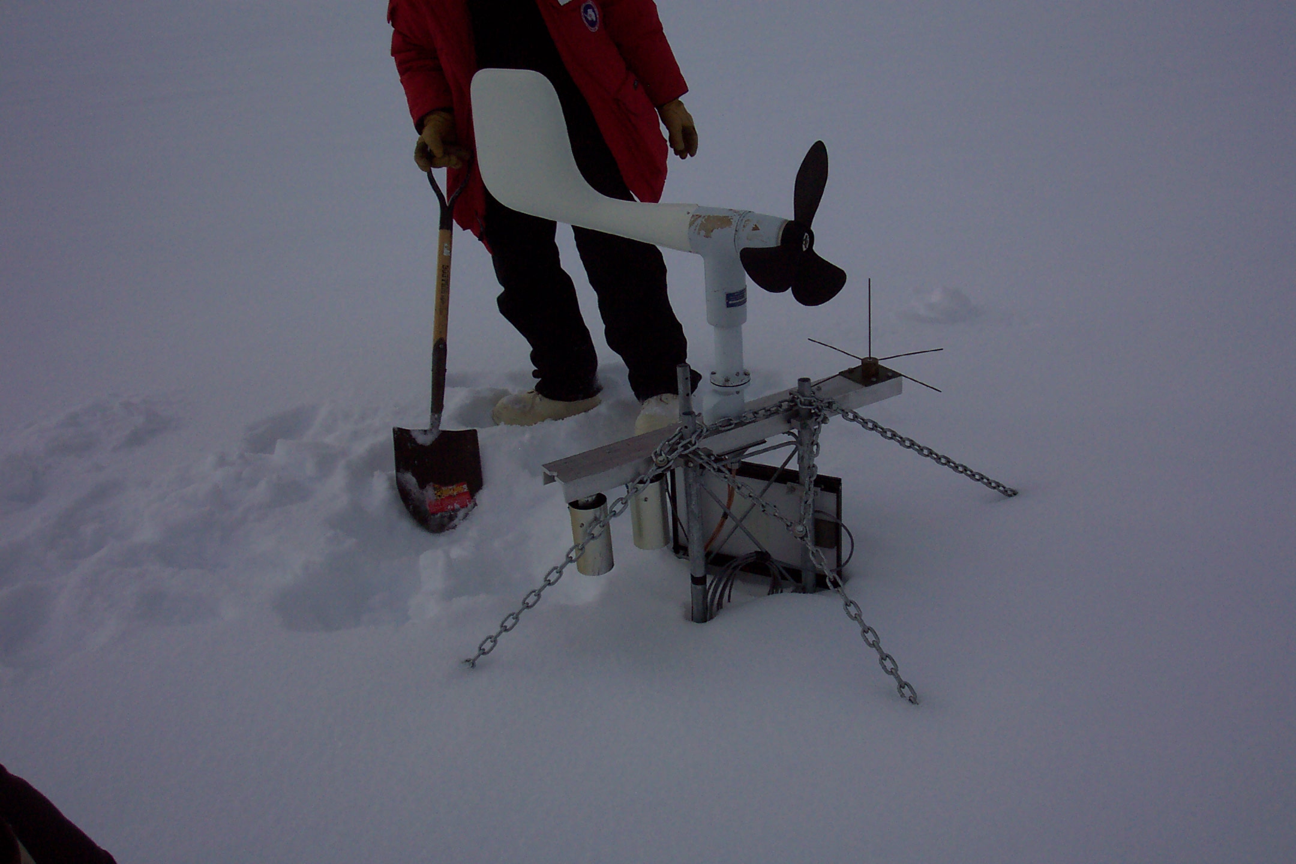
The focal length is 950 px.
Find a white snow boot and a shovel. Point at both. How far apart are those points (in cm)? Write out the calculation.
White snow boot: pixel (537, 408), depth ≈ 251.6 cm
Shovel: pixel (435, 447), depth ≈ 222.7 cm
Offset in the image plane ≈ 22.5 cm
Depth offset = 251.6 - 222.7 = 28.9 cm
Straight-line distance = √(offset in the image plane² + depth offset²) = √(22.5² + 28.9²) = 36.6 cm
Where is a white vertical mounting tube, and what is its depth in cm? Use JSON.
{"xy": [596, 544], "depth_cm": 169.9}
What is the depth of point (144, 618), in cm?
178.5
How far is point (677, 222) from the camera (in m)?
1.559
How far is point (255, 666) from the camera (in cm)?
164.7
